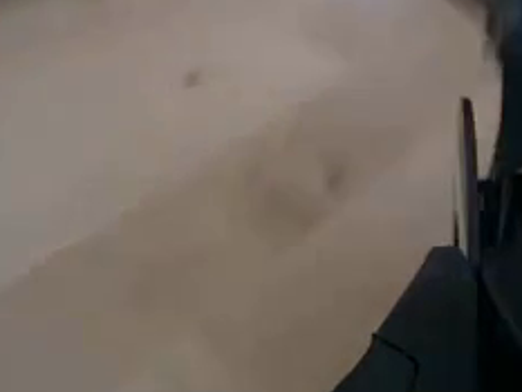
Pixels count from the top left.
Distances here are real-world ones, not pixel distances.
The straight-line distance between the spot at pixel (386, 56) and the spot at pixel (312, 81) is 1.8 in.
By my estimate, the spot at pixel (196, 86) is 11.5 in from the camera.
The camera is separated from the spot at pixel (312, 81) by 12.1 in.
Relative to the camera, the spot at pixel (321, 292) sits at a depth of 9.2 in.
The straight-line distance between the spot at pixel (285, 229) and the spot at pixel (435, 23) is 6.6 in.
